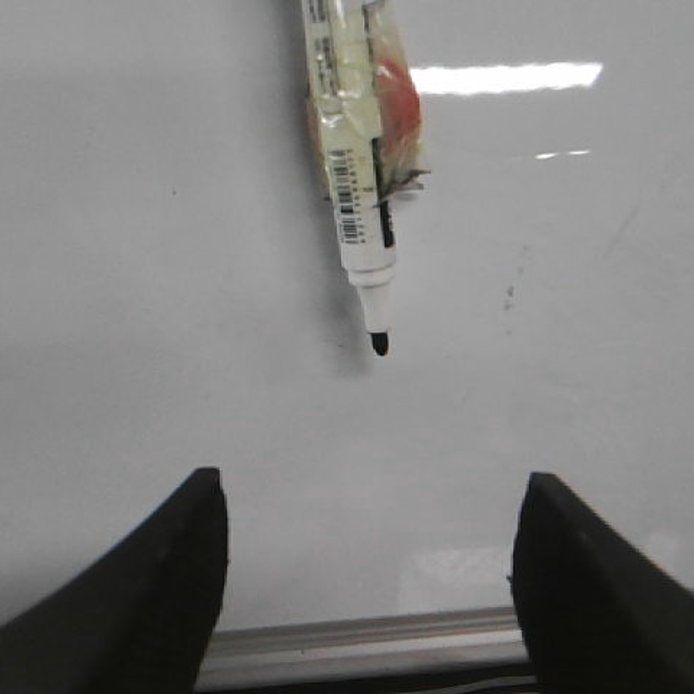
Question: What is the current distance between the fingertips and the marker @ (341, 75), in mm? Roughly is fine. Answer in JSON.
Answer: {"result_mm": 105}

